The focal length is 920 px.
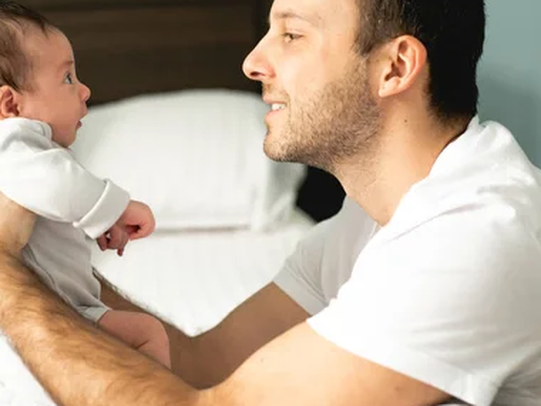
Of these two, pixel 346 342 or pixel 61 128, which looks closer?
pixel 346 342

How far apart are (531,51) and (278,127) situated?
866mm

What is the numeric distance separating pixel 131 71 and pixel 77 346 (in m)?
1.84

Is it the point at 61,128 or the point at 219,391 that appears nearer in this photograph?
the point at 219,391

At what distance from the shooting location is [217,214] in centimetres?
233

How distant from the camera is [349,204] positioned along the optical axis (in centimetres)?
148

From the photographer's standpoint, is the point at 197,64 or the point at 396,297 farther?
the point at 197,64

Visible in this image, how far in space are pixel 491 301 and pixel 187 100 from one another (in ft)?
5.39

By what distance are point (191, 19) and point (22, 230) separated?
171 cm

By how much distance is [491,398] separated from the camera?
980 millimetres

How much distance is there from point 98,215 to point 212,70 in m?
1.66

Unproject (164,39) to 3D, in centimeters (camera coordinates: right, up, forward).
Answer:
(-32, 50, 279)

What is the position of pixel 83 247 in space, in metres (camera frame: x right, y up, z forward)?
(-0.27, -0.06, 1.30)

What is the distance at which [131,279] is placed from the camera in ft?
6.53

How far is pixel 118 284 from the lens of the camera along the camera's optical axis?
1977mm

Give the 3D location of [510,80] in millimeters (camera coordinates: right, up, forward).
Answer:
(534, 273, 2081)

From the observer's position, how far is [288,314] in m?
1.49

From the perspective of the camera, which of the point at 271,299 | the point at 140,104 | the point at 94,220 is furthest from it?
the point at 140,104

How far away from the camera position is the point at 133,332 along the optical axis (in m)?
1.26

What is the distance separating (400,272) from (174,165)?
1.43 metres

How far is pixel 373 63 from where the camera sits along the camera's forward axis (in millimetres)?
1253

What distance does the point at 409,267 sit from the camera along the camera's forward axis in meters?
0.98

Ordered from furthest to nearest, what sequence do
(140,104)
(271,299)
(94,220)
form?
1. (140,104)
2. (271,299)
3. (94,220)
